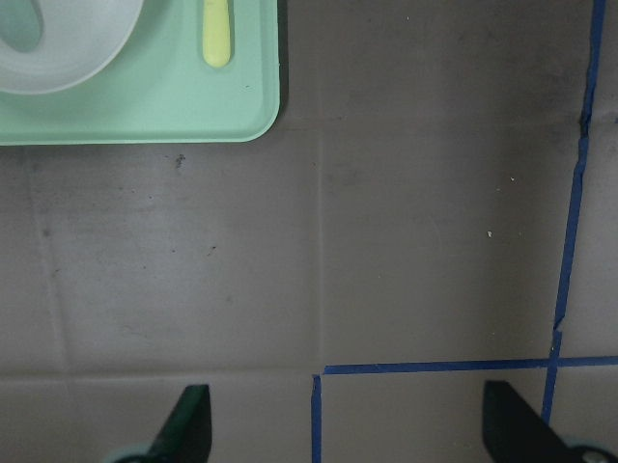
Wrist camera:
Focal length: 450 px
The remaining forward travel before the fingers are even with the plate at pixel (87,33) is 9 inches.
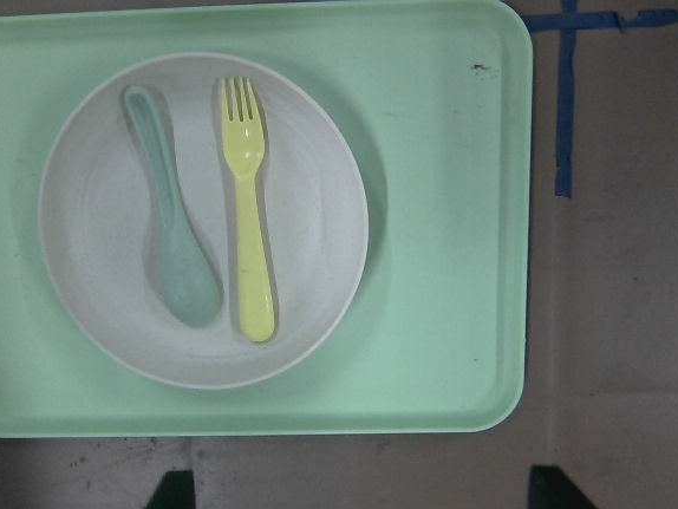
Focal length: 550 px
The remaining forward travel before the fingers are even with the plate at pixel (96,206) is 8 inches.
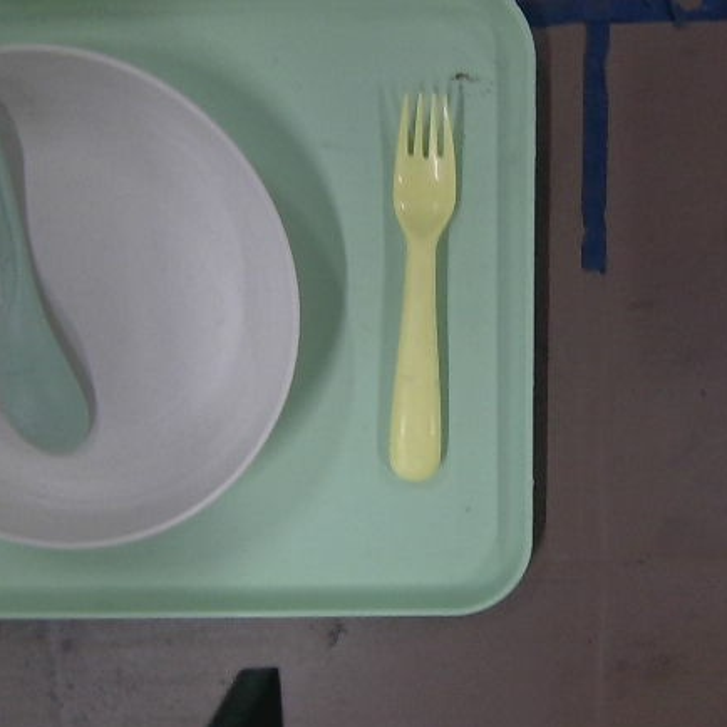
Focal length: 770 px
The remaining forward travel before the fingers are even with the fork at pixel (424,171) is 7 inches.
